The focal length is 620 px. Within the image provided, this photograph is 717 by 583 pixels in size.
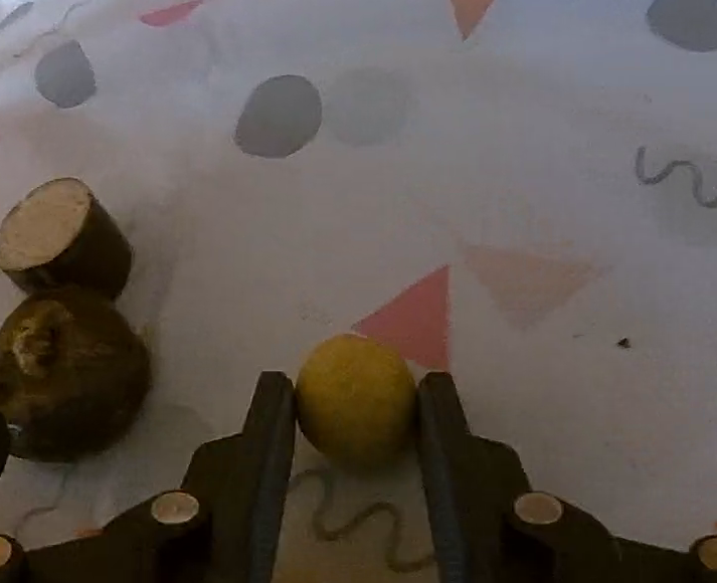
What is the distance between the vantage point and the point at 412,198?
6.22 inches

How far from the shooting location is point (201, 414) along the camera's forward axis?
14.0cm

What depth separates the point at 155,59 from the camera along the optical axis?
200mm

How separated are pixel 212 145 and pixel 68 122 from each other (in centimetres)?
6.9

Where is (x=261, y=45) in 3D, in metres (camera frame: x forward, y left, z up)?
(0.192, 0.032, 0.081)

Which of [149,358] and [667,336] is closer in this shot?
[667,336]

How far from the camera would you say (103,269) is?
15.6cm

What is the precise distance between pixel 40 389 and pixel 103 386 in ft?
0.05

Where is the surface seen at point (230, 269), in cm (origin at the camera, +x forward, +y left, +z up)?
(16.0, 3.4, 0.5)

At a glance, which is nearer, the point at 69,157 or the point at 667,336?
the point at 667,336

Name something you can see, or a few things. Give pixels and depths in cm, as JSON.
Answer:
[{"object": "brown fruit", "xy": [66, 379], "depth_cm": 12.8}, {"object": "small yellow fruit", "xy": [355, 396], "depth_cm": 11.1}]

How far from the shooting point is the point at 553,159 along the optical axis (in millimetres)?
152

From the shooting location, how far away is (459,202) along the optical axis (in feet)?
0.50

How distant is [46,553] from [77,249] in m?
0.09

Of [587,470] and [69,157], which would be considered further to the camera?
[69,157]

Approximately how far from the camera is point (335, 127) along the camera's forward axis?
0.18 m

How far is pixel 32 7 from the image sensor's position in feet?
0.94

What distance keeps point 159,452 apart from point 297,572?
4.4cm
